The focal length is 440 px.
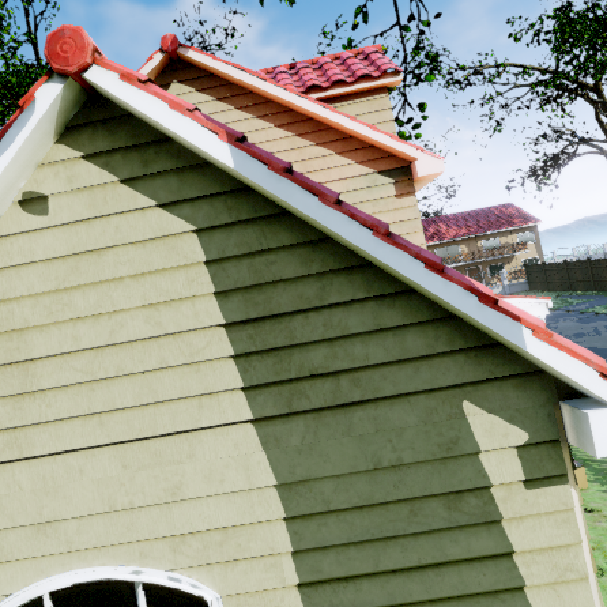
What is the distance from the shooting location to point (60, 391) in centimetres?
329

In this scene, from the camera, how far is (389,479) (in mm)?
3396

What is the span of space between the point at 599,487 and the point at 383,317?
780 cm

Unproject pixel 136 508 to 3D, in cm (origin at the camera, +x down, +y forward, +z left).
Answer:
(156, 333, 129)

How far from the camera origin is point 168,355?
330 cm

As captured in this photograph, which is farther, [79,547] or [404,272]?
[79,547]

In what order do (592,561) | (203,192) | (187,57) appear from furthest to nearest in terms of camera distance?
(187,57) > (592,561) > (203,192)

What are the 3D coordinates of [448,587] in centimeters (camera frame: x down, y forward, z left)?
(205, 344, -103)

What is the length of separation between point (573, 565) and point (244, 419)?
257 centimetres

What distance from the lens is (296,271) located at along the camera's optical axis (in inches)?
130

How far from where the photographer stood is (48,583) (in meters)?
3.32

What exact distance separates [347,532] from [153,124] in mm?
3393

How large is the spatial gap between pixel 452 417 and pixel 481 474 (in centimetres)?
45

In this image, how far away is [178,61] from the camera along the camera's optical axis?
26.3 feet

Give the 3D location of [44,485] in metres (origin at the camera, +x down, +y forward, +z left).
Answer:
(1.41, 3.30, 2.03)

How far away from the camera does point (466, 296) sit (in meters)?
3.08

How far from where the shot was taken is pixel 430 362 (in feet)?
11.1

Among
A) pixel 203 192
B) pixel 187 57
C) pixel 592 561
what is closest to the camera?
pixel 203 192

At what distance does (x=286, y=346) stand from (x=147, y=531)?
1.76 m

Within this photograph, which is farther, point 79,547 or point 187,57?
point 187,57

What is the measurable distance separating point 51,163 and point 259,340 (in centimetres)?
216

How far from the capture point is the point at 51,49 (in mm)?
2819
